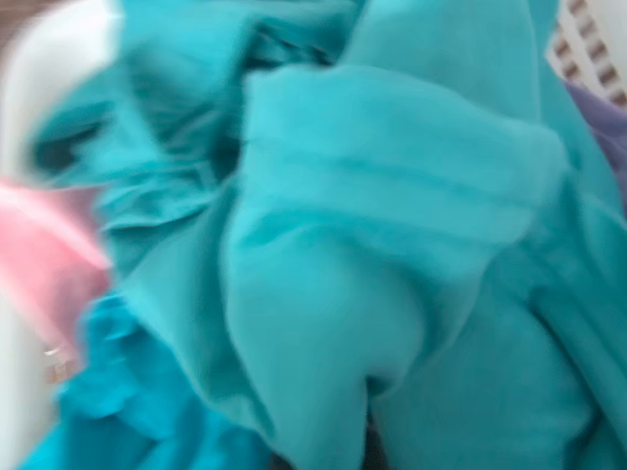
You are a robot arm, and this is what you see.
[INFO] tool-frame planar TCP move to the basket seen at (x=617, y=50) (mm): 130 right / 64 up
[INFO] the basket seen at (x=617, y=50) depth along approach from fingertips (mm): 107
